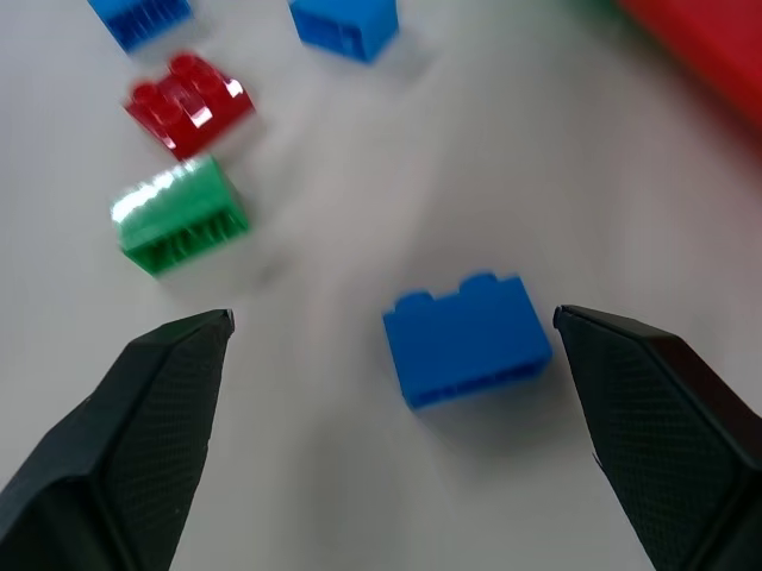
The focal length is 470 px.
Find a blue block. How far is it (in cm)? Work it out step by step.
Position in the image: (461, 344)
Edge pixels: (393, 355), (536, 317)
Size in the image = √((536 - 393)² + (355 - 317)²) = 148 px
Real size ≈ 3.3 cm
Distance from the camera = focal length · real size / size in the image = 470 · 3.3 / 148 = 10.5 cm
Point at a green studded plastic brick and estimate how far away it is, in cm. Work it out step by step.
Position in the image: (181, 213)
Edge pixels: (119, 242), (233, 188)
Size in the image = √((233 - 119)² + (242 - 188)²) = 126 px
Real size ≈ 3.7 cm
Distance from the camera = focal length · real size / size in the image = 470 · 3.7 / 126 = 13.8 cm
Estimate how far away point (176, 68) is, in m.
0.175
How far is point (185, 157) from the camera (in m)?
0.170
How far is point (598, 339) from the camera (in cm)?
8.5
